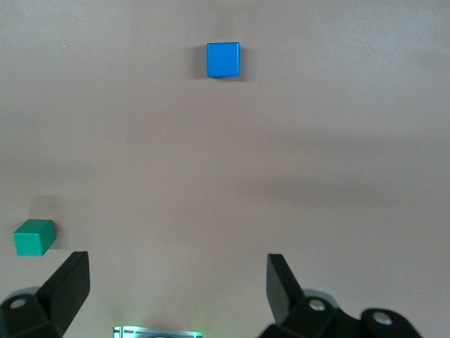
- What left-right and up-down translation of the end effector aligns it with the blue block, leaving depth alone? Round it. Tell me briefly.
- You'd go 5 cm to the right and 16 cm up.
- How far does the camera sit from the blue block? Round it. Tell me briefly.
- Around 45 cm.
